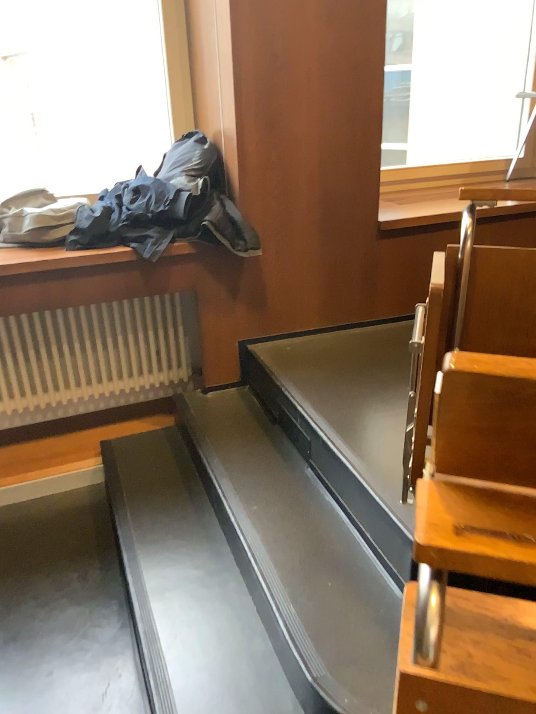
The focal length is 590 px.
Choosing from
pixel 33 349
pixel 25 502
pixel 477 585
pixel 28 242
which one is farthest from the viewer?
pixel 33 349

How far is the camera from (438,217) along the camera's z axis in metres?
2.60

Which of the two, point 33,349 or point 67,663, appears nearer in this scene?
point 67,663

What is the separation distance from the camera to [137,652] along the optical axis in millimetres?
1671

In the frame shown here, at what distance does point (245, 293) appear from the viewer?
2408 mm

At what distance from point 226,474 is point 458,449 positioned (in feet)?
4.77

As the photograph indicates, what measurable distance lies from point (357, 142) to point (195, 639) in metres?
1.82

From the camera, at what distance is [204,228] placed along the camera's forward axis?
2234 millimetres

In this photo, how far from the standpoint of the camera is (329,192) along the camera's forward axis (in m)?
2.36

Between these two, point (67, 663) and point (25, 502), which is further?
point (25, 502)

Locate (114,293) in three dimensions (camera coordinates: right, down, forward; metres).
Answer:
(-0.57, -0.21, 2.21)

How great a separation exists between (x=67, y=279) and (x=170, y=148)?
2.37 ft

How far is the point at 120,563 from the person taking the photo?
1.93 meters

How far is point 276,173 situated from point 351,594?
1.52 metres

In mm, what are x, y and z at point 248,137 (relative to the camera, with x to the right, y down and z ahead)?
(-67, -781, 2182)

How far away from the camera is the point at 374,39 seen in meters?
2.18

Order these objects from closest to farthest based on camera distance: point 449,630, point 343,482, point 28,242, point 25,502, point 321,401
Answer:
1. point 449,630
2. point 343,482
3. point 321,401
4. point 28,242
5. point 25,502

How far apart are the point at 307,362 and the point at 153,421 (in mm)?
825

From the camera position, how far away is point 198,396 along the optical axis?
2.52 m

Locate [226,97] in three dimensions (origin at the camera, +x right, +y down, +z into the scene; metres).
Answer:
(-0.14, -0.89, 2.11)

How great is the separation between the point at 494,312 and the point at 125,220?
4.78 ft

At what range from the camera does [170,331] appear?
2.67 metres

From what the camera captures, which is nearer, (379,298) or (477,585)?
(477,585)
